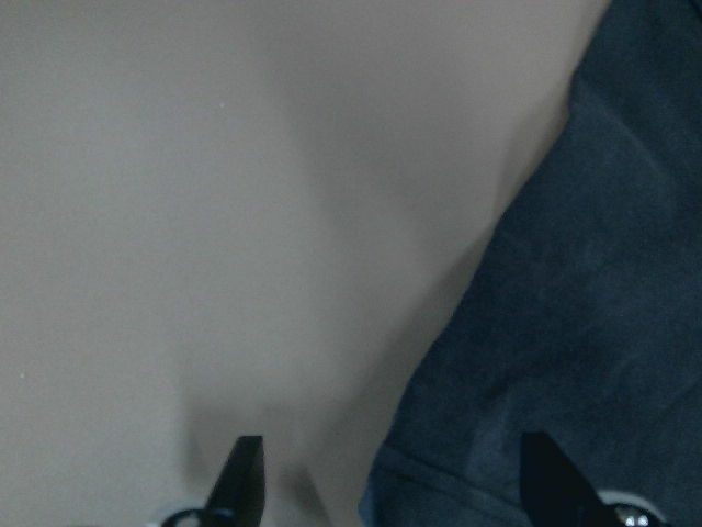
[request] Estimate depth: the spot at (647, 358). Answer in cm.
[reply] ~15.2 centimeters
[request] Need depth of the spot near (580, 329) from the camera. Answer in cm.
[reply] ~15.4 centimeters
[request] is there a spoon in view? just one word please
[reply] no
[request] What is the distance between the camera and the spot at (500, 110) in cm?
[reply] ~17.0 centimeters
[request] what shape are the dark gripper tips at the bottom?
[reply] they're roughly triangular, narrowing toward the top.
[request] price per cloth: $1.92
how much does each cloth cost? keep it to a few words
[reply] $1.92 each
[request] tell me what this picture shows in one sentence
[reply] a piece of dark blue fabric lies on a plain greyish surface, with two dark gripper fingers poking in at the bottom edge.
